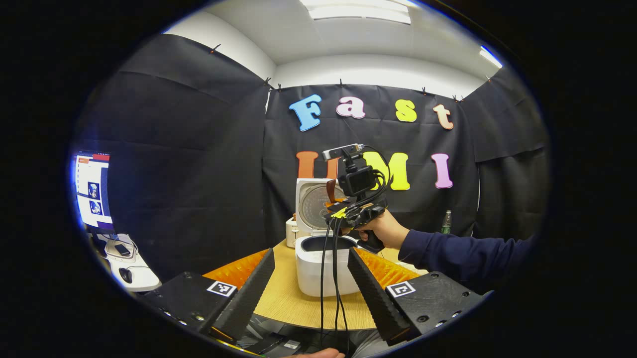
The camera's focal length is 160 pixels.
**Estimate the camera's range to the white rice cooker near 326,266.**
~12.9 inches.

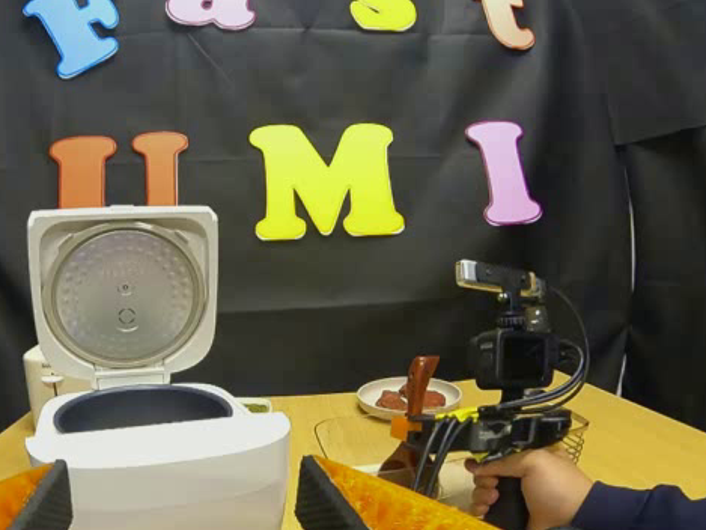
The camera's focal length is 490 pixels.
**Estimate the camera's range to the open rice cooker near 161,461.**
~11.8 inches.

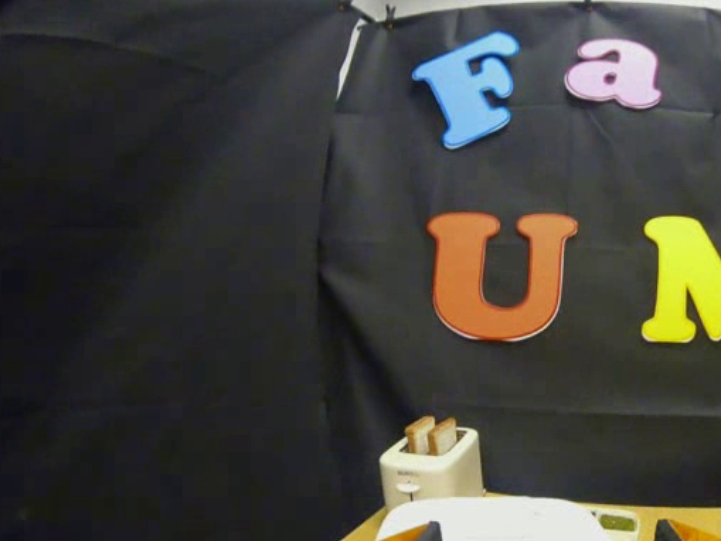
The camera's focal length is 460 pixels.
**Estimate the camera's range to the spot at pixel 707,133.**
~27.5 inches.

